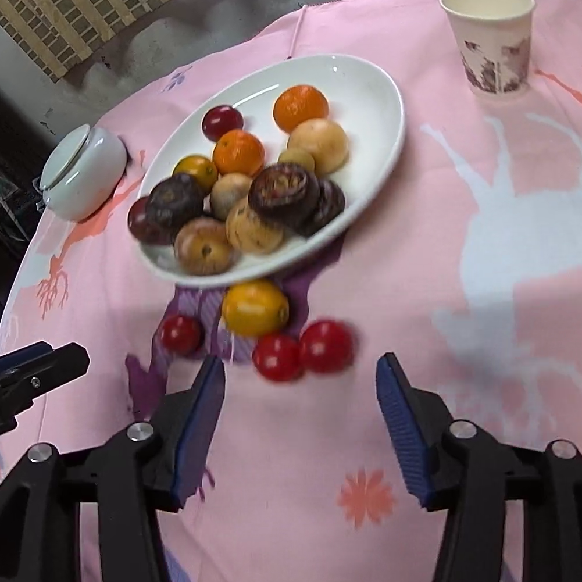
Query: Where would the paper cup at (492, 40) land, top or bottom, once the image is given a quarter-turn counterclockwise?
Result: Top.
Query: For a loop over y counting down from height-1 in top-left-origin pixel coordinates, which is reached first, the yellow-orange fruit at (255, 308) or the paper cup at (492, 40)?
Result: The yellow-orange fruit.
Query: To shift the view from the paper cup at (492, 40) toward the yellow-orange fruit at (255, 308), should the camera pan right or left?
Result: Left.
